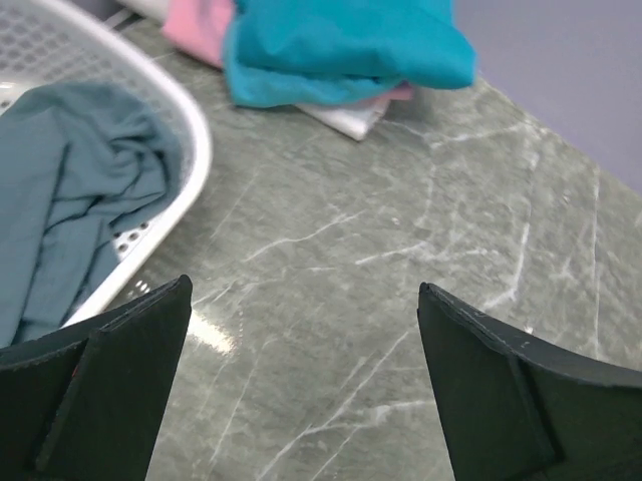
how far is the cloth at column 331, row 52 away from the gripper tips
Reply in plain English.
roughly 10.2 in
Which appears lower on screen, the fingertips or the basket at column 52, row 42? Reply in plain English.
In the picture, the fingertips appear lower than the basket at column 52, row 42.
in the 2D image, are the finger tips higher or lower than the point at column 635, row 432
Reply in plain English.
The finger tips are higher in the 2D image.
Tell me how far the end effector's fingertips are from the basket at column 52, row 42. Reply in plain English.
About 11.8 in straight-line.
